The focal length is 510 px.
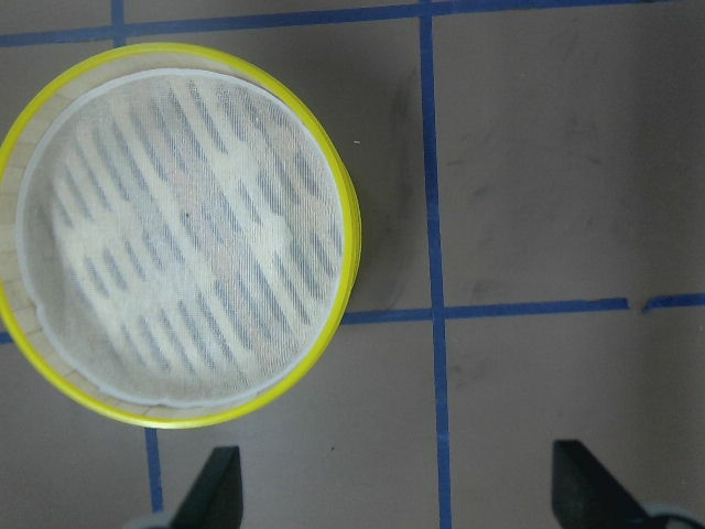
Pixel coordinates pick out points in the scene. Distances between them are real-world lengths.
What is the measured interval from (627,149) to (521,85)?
98mm

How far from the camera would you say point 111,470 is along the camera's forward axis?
432 mm

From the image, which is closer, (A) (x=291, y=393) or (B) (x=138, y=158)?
(B) (x=138, y=158)

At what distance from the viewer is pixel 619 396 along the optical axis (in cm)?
41.9

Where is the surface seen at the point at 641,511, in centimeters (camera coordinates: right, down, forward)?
(6.2, 5.5, 11.1)

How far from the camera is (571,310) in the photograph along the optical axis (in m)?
0.413

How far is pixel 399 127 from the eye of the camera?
402 millimetres

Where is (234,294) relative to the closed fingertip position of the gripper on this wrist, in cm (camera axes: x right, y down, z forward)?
(-9.2, -3.8, 17.0)

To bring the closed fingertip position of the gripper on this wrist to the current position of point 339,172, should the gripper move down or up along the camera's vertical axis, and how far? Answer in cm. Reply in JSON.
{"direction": "up", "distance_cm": 11.0}

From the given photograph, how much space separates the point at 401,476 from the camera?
0.428m

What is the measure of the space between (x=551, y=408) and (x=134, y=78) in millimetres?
390

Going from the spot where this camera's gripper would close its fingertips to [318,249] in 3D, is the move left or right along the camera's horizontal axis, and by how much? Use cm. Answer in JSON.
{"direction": "left", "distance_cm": 3.6}

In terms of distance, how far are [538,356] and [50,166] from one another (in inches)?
14.84

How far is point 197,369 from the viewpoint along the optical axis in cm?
33.4

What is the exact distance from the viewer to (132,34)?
0.399 meters

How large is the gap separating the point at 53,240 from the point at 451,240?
11.07 inches

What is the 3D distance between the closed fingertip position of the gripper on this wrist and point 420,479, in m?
0.298

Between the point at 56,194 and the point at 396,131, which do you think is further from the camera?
the point at 396,131

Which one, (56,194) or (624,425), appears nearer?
(56,194)

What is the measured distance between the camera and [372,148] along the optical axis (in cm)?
40.4

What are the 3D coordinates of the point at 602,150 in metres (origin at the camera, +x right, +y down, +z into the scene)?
(0.192, -0.087, 0.401)

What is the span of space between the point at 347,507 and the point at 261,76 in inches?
13.71

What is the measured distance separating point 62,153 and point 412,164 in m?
0.243

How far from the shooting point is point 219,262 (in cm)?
32.8

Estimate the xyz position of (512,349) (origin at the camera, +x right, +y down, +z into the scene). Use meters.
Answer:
(0.126, 0.073, 0.417)
